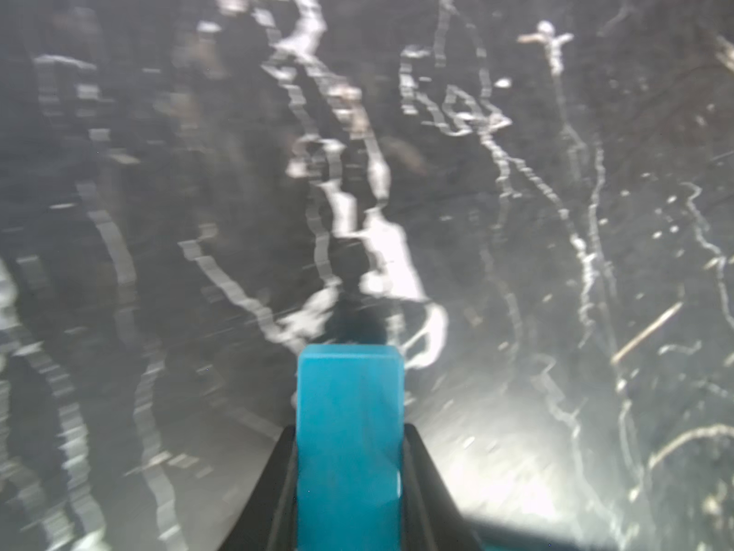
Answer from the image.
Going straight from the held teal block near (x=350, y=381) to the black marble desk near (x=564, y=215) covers 0.086m.
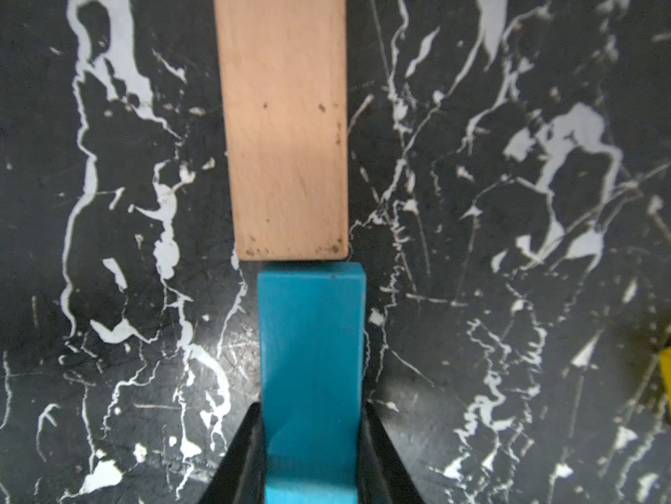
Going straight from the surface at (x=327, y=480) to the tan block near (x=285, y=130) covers 0.089m.
